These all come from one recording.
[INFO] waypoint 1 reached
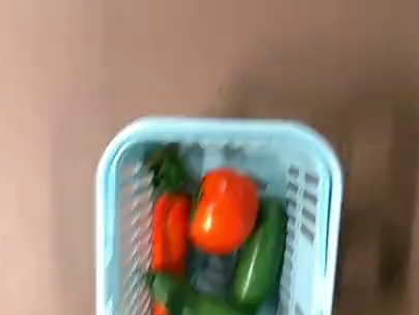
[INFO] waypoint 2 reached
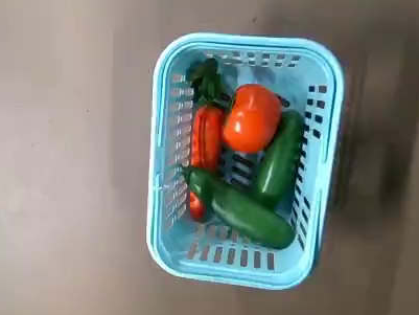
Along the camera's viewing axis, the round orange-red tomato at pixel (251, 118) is 49.9 cm out.
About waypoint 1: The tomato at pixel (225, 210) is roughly 6.3 cm across.
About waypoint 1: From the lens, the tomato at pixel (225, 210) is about 40.6 cm away.
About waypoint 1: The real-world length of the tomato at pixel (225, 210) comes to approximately 9.0 cm.
